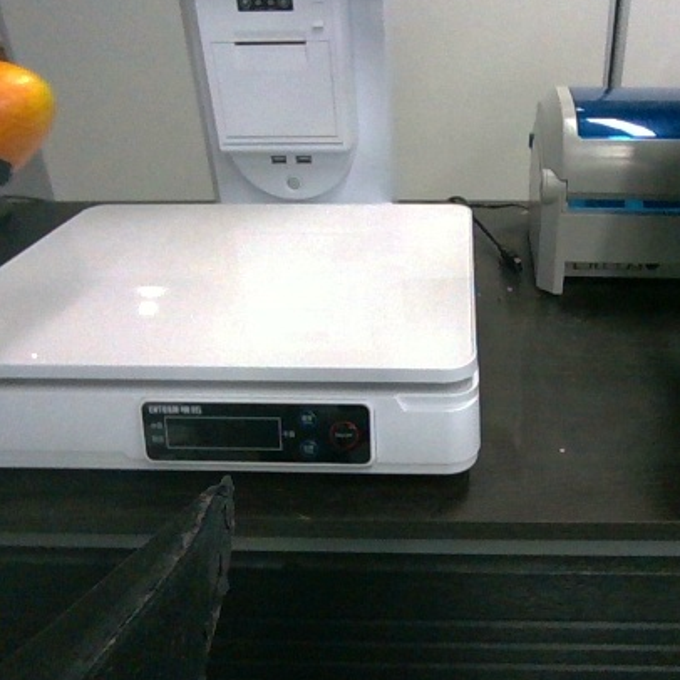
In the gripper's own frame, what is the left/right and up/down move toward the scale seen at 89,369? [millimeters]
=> Move the gripper 208 mm to the left and 128 mm down.
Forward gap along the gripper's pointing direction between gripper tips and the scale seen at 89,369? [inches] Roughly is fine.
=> 10 in forward.
